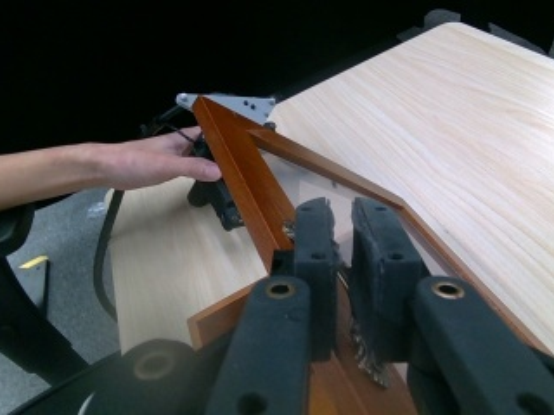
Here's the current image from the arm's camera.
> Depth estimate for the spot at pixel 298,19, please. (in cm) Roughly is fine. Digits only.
87
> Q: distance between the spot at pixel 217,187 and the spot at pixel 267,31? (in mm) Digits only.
614
